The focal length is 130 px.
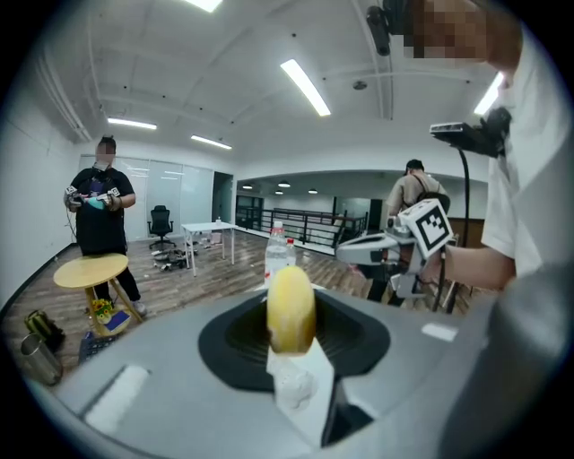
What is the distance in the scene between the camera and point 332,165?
3064 millimetres

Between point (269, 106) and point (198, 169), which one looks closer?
point (269, 106)

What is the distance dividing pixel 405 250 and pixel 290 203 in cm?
515.5

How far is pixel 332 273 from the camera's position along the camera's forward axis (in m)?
2.274

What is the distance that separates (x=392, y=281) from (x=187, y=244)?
4.057 meters

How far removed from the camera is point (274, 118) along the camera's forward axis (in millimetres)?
3197

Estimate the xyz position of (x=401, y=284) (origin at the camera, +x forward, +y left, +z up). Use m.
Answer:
(0.185, -0.203, -0.107)

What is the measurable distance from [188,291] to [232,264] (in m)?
1.014

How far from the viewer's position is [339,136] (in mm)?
2852

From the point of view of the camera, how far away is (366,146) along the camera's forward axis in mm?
2560

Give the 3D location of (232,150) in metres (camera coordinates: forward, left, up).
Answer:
(4.810, 2.189, 3.001)

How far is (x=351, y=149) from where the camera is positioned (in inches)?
108.64

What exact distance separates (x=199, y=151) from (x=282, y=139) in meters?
2.889

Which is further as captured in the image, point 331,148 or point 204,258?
point 331,148

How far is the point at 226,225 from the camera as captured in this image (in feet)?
7.365

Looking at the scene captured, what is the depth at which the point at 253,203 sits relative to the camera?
5199 mm

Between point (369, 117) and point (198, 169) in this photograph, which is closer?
point (369, 117)
